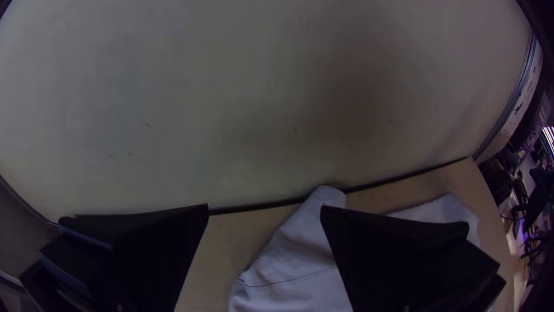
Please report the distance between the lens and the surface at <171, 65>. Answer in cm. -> about 13.6 cm
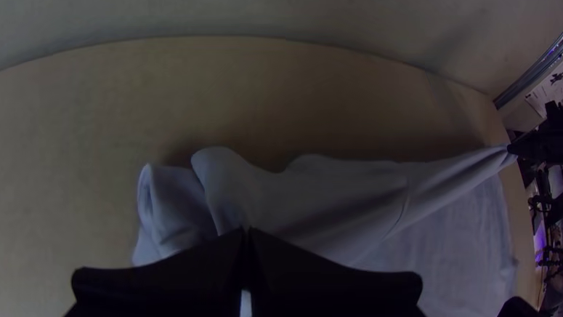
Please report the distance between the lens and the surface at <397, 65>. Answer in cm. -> about 38.7 cm
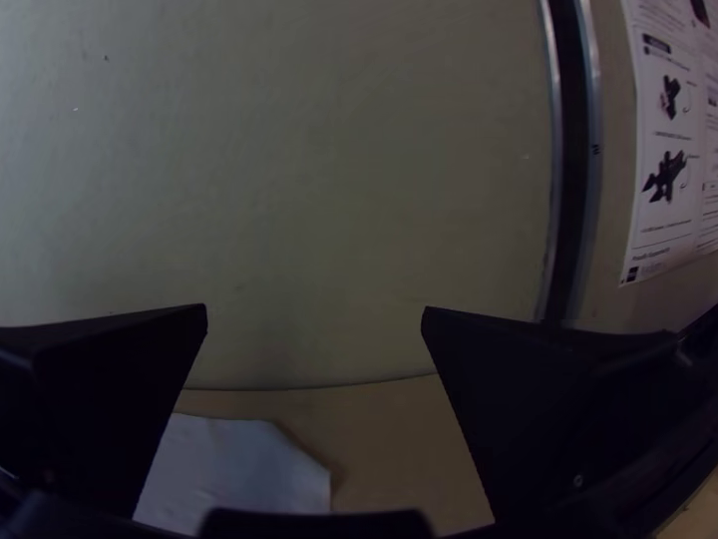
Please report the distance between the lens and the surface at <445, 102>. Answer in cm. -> about 40.7 cm
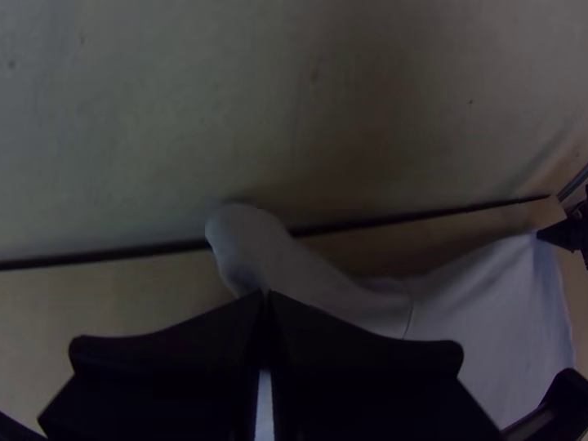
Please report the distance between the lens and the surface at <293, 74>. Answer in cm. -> about 13.4 cm
